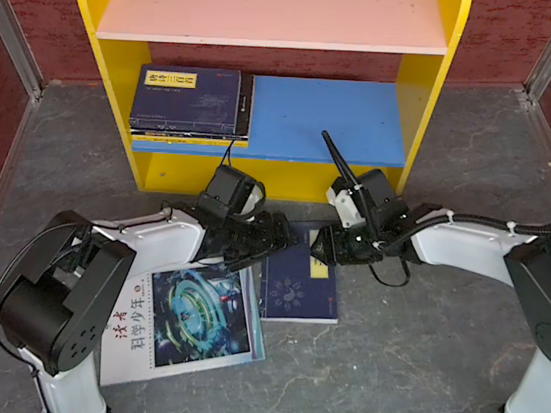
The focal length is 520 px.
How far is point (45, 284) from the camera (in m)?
0.507
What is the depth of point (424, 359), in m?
0.848
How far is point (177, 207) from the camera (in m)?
0.708
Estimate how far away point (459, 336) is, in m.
0.874
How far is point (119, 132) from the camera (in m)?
0.911
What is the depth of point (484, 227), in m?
0.602
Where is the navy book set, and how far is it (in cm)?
(182, 101), 94.9 cm
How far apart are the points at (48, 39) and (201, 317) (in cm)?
71.4
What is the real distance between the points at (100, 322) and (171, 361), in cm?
36.8
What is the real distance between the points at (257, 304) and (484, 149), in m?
0.608
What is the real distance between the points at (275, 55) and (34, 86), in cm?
58.5
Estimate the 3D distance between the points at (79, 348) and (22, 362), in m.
0.064
